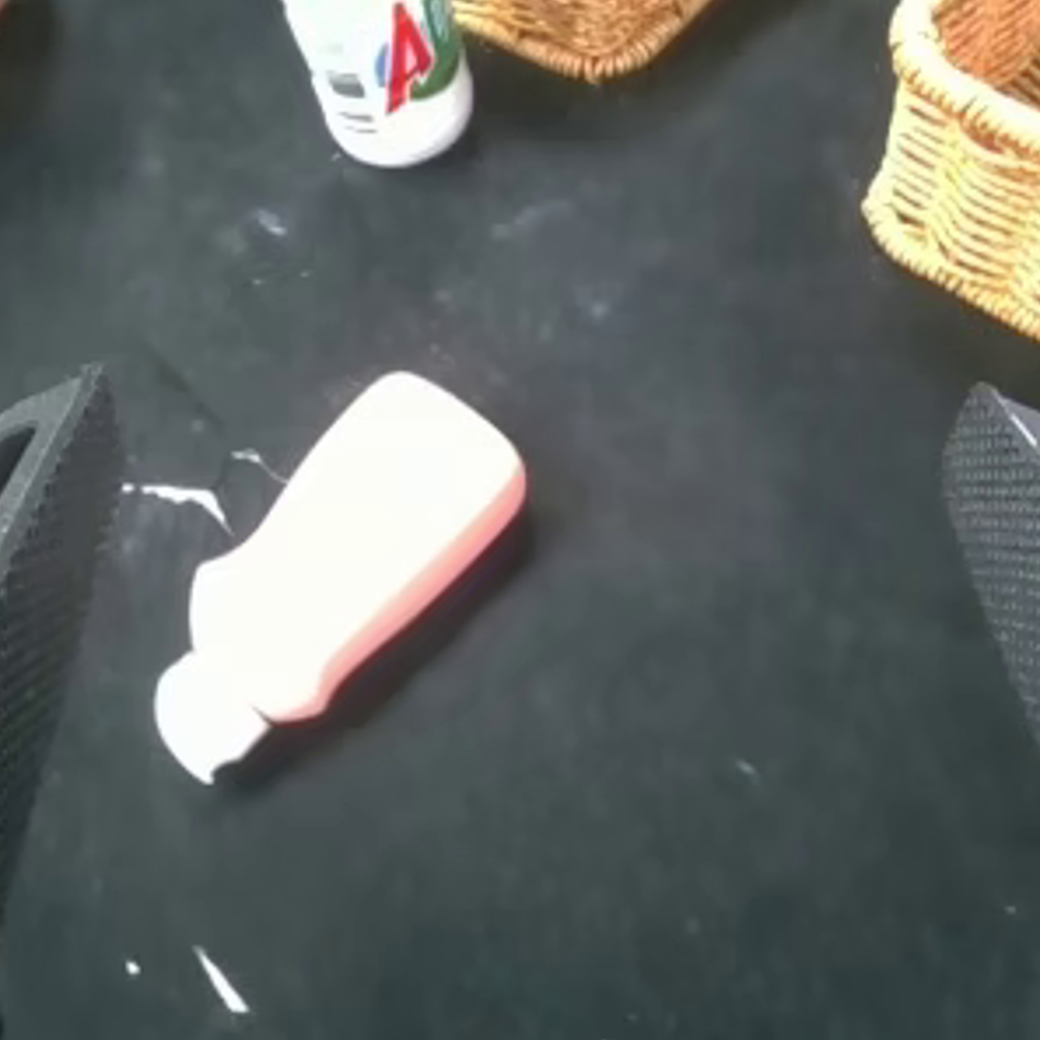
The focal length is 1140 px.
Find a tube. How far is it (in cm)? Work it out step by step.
Pixel: (351, 572)
Edge pixels: (162, 733), (479, 416)
Apparent size = √((479 − 162)² + (733 − 416)²) = 448 px
Real size ≈ 11.6 cm
Depth = focal length × real size ÷ apparent size = 1140 × 11.6 ÷ 448 = 29.5 cm
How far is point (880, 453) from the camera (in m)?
0.303
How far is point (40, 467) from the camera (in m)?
0.106
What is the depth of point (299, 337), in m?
0.364
